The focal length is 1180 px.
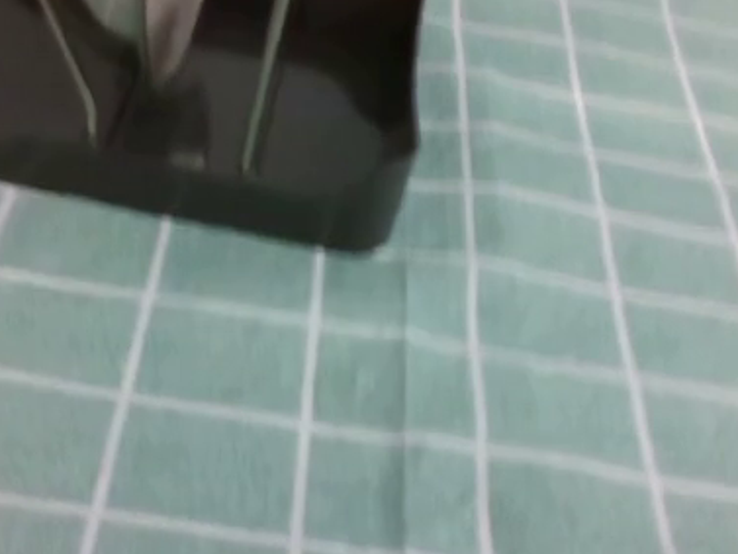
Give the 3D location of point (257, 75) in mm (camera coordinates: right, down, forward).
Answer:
(-41, -73, 439)

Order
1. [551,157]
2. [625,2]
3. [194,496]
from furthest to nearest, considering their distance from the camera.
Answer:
[625,2], [551,157], [194,496]

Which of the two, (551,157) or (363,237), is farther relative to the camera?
(551,157)

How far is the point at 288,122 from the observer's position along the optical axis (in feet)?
1.38

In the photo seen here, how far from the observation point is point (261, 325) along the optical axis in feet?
1.11

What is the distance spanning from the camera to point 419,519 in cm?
29.8

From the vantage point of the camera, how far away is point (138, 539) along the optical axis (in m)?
0.28

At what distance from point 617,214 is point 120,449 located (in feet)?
0.67

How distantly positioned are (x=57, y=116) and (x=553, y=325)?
176 millimetres

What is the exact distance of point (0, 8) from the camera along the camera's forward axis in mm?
433

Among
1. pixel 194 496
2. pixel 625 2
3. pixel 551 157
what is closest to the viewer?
pixel 194 496

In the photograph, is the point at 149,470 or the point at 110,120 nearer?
the point at 149,470

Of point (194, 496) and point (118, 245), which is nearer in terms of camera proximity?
point (194, 496)

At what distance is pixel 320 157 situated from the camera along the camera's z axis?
40.9 centimetres

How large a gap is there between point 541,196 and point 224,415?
0.16 meters

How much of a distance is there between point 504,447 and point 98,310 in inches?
4.67

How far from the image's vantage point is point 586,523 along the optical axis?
310 mm

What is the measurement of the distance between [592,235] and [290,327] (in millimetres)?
120

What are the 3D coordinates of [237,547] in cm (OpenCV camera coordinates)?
(-3.1, 6.5, 28.0)

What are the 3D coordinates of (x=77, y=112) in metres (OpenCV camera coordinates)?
(-0.097, -0.055, 0.399)

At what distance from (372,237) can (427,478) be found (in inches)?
3.53

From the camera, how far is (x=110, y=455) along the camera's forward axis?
29.2 centimetres

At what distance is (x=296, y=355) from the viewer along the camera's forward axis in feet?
1.09
